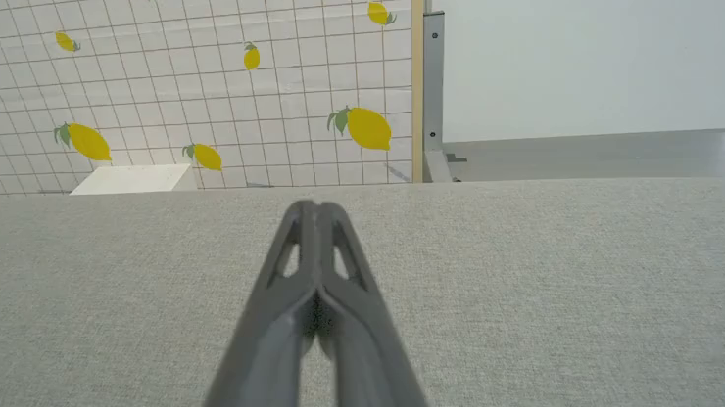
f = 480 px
**Question:** I'm trying to figure out how much farther back pixel x=281, y=137 is than pixel x=443, y=255. Any idea?
**Answer:** Close to 60.7 cm.

**Question:** Can you tell how far pixel x=219, y=231 is from the camera?
**Answer:** Maybe 38.0 cm.

**Question:** What is the true 3D distance from pixel x=219, y=231 to pixel x=443, y=255?
**Answer:** They're about 17.2 cm apart.

**Question:** I'm wondering how far pixel x=313, y=42 is from pixel x=180, y=296.
**Answer:** The distance is about 64.0 cm.

**Question:** In this picture, how far from the camera is pixel x=180, y=296?
**Answer:** Roughly 31.0 cm.

**Question:** Of the two, pixel x=538, y=36 and pixel x=330, y=76, which is closest to the camera?
**Answer:** I'd say pixel x=330, y=76.

**Question:** How far is pixel x=313, y=42 from where the picture was taken?
**Answer:** It's about 84.5 cm away.

**Question:** Estimate the true distance between pixel x=281, y=137 and pixel x=330, y=76.
**Answer:** Looks like 16.0 cm.

